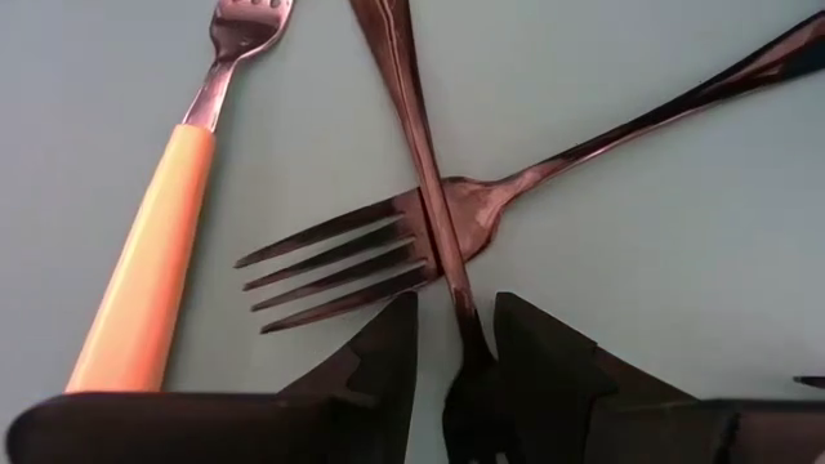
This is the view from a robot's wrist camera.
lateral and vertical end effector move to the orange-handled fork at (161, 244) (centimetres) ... left: 7.4 and up: 1.8
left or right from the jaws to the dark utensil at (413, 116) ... left
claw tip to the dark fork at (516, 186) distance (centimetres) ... 3.8
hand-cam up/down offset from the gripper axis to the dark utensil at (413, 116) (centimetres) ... up: 4.6
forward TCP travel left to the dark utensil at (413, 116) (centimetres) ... 3.1
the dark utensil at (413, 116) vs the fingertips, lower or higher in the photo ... higher
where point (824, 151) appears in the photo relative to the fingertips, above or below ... above
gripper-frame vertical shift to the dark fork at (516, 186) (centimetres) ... up: 2.9
